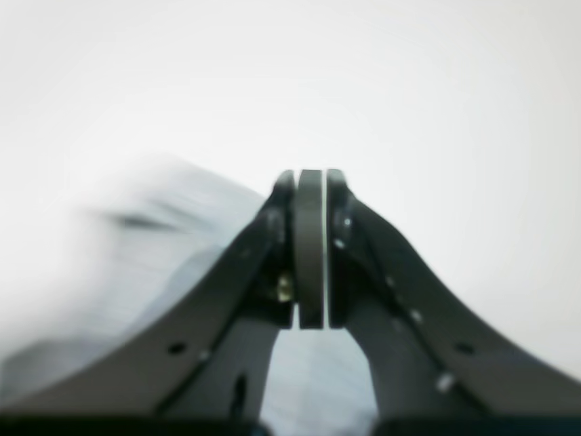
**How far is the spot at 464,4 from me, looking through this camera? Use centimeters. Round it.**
Maybe 26 centimeters.

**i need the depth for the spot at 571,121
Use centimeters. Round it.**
Looks like 27 centimeters.

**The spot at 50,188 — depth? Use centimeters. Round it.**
Looks like 19 centimeters.

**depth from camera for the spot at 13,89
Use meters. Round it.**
About 0.20 meters from the camera.

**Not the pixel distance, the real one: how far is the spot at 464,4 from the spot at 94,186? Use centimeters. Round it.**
Around 28 centimeters, point to point.

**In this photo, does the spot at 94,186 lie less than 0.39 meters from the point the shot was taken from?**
Yes

